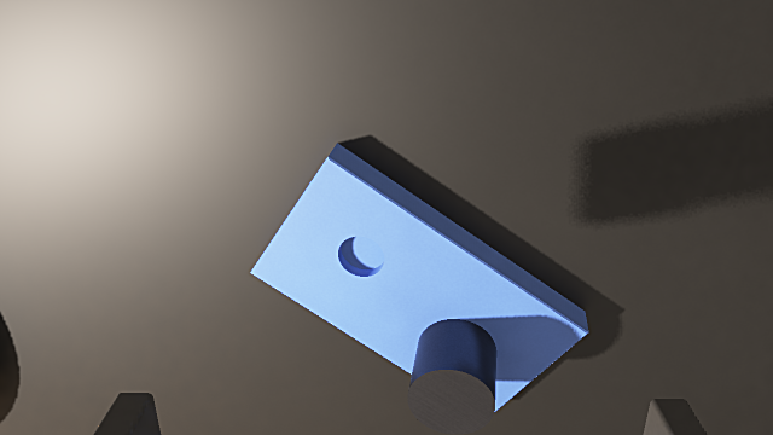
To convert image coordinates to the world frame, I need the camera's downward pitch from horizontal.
about 60 deg

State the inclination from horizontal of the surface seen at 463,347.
about 90 deg

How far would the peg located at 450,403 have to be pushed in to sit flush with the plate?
about 2.5 centimetres

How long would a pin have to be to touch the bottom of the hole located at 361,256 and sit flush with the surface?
about 0.4 centimetres

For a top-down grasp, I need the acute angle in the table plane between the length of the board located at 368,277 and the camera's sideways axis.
about 33 deg

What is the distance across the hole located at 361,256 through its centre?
about 1.6 centimetres

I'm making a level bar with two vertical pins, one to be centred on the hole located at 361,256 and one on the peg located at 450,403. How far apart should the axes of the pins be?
about 4.8 centimetres

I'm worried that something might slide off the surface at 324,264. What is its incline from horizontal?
about 0 deg

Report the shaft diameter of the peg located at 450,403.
about 2.7 centimetres

